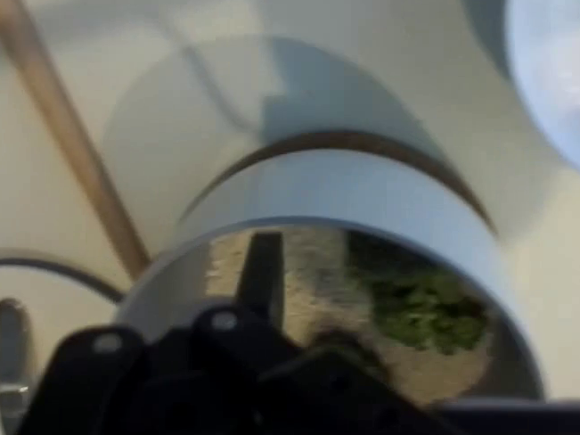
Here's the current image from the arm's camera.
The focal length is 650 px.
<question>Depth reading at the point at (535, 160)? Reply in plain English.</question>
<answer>It's about 13.8 inches away.</answer>
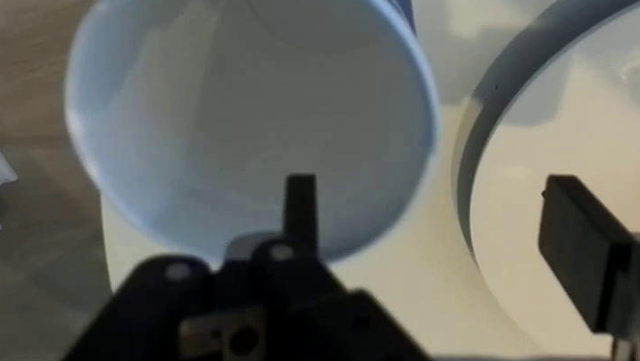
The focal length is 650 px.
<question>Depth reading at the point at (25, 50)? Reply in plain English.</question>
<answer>It's about 45.9 inches away.</answer>
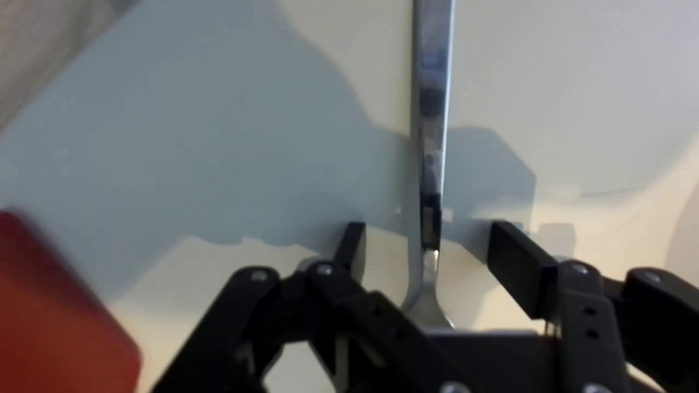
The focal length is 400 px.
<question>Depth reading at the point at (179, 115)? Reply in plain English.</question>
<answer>It's about 5.8 inches away.</answer>
